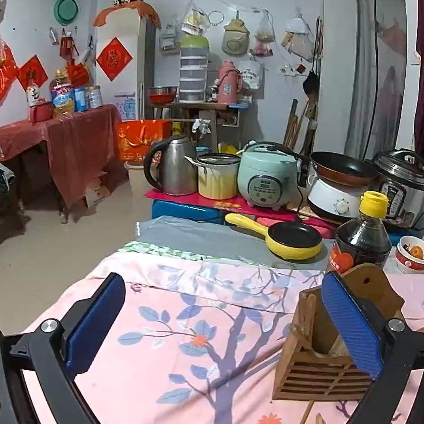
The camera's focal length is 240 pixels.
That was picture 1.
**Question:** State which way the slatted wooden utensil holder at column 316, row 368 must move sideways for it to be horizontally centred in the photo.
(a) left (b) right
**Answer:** a

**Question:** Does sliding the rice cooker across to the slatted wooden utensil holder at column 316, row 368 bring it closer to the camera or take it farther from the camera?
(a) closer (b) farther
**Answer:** a

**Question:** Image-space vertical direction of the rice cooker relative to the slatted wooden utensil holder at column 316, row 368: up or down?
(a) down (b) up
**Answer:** b

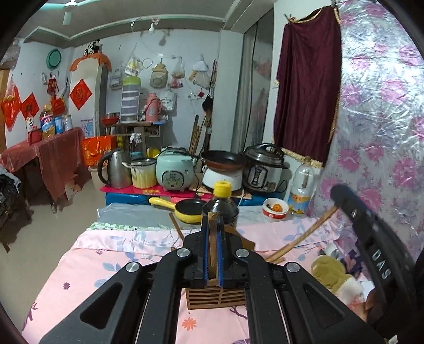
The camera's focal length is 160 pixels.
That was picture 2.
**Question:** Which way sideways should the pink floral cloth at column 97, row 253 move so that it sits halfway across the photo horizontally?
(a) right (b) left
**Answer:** a

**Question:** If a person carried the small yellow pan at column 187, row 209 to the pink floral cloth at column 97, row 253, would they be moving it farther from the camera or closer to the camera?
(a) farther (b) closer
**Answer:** b

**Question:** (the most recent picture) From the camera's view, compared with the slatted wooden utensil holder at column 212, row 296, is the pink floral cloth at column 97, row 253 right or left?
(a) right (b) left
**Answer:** b

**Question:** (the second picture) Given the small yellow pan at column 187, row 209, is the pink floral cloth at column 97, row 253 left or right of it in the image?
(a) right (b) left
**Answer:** b

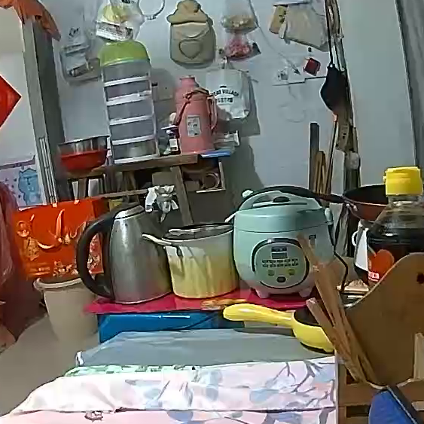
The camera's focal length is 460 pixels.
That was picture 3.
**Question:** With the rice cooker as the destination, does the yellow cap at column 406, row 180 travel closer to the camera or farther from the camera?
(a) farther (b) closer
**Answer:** a

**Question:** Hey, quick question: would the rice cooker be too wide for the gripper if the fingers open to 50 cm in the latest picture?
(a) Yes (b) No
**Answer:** b

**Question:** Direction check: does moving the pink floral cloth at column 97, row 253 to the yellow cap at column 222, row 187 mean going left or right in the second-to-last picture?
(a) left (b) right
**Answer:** b

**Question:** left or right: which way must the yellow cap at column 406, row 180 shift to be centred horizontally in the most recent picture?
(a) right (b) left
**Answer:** b

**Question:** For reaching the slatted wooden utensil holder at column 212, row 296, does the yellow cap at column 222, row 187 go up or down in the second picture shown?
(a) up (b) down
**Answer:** b

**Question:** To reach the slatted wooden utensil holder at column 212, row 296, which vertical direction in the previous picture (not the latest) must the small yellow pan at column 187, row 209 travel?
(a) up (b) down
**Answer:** b

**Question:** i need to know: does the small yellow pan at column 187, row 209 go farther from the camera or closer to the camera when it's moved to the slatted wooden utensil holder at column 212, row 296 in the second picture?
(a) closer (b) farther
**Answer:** a

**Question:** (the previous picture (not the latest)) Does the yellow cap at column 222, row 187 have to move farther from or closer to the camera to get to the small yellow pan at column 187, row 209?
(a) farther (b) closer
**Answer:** a

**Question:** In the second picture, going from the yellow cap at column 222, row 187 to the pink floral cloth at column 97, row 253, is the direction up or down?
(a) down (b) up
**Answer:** a

